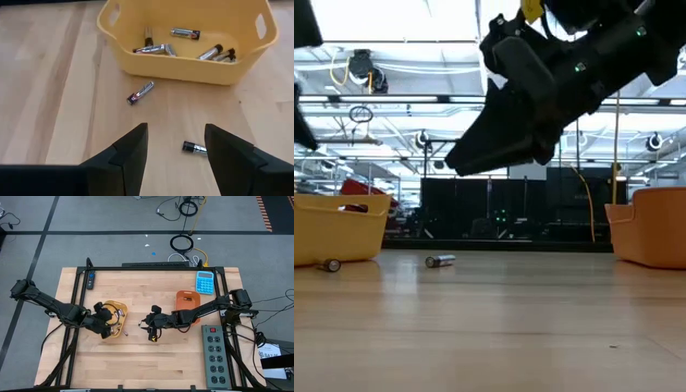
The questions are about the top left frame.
Operator question: how far should I jog the arm left/right and up/down to center on the yellow tray located at 182,68? Reply in plain English. Answer: Move 1.5 cm right and 1.4 cm up to align with the yellow tray located at 182,68.
Tell me the along-axis distance from the gripper's tips to the yellow tray located at 182,68. Reply in plain English. Answer: Around 12.4 cm forward.
